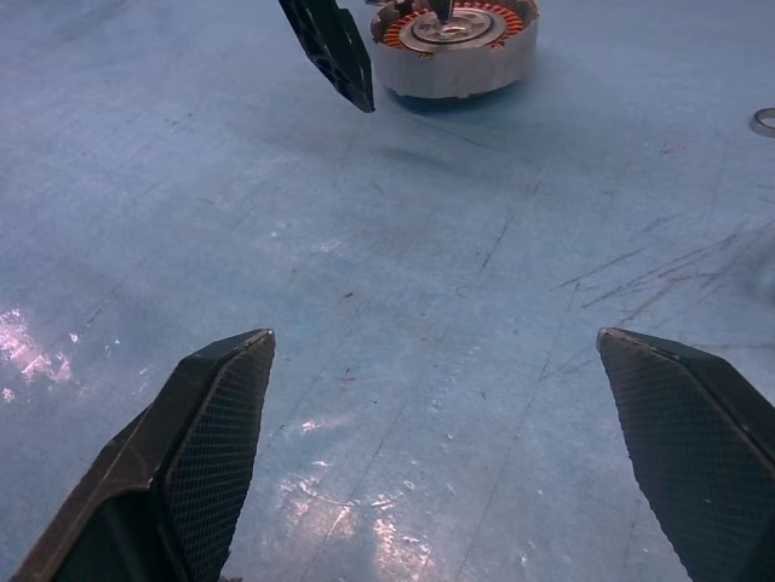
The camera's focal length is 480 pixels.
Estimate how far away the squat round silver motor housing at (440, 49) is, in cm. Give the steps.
Physical size ≈ 8.7 cm
Endpoints: (373, 49), (534, 49)
Apparent size = 534 - 373 = 161 px
Depth = focal length × physical size / apparent size = 480 × 8.7 / 161 = 25.9 cm
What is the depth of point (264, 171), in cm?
25.3
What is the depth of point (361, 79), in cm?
22.3
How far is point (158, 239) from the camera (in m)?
0.23
